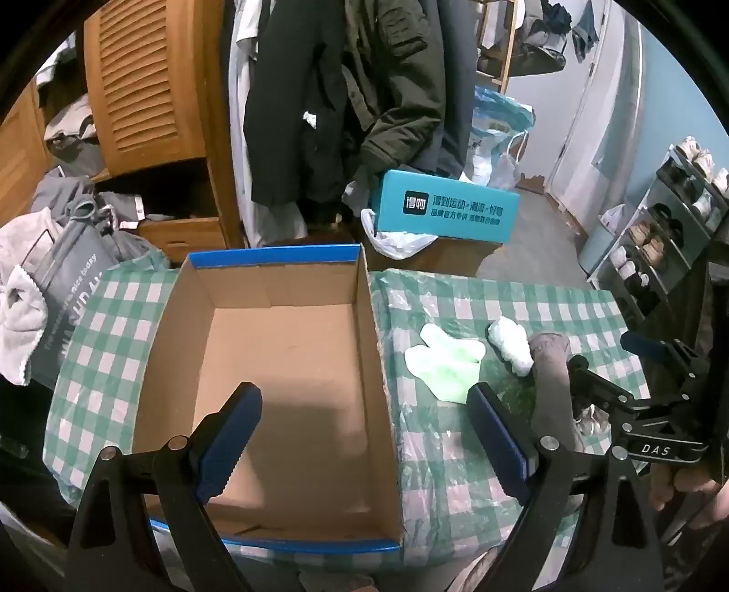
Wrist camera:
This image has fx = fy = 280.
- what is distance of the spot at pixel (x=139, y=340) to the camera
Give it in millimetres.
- 335 mm
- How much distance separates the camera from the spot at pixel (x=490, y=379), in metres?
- 0.363 m
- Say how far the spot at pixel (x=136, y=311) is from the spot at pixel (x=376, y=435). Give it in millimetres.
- 428 mm
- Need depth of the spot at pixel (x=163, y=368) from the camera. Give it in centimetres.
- 23.6 cm
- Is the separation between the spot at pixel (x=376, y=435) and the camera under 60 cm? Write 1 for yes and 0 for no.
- 1
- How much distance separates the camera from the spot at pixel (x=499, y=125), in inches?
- 19.4 in
